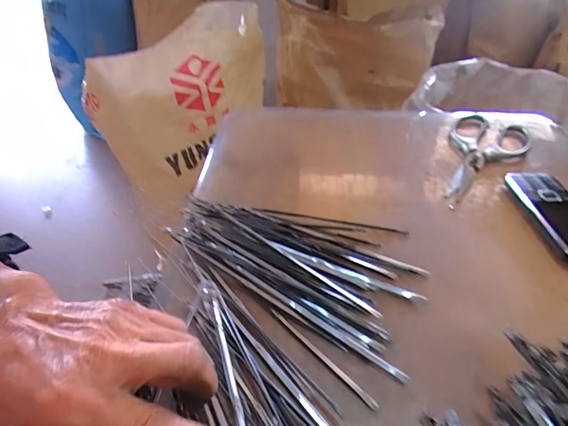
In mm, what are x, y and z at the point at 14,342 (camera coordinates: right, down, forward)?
(-143, 69, 194)

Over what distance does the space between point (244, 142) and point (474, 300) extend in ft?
1.041

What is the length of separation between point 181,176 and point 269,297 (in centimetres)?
58.1

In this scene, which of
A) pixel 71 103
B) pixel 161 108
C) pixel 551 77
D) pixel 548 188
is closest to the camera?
pixel 548 188

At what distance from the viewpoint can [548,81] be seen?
83.2cm

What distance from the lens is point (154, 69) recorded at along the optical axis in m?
0.702

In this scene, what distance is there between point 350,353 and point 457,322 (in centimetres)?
9.3

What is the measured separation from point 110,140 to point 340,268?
634 mm

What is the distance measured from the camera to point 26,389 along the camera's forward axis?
0.175 meters

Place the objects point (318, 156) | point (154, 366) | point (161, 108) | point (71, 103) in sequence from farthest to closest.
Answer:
point (71, 103)
point (161, 108)
point (318, 156)
point (154, 366)

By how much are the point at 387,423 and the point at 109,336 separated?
0.576 feet

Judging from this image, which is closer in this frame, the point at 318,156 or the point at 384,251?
the point at 384,251

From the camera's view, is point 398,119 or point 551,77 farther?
point 551,77

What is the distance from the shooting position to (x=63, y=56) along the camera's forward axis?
159.0cm

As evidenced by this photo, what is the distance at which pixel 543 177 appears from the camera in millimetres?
407

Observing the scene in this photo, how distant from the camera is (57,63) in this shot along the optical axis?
63.24 inches

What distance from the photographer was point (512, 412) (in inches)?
8.37

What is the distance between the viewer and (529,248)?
1.139 feet

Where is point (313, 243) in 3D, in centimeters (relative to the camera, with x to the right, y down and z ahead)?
(2.7, 2.8, 33.7)

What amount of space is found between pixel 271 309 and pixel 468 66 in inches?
29.71

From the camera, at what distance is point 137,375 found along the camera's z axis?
184 millimetres

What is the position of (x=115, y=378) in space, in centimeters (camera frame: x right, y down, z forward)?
(-8.4, 8.2, 18.2)

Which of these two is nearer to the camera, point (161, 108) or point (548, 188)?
point (548, 188)
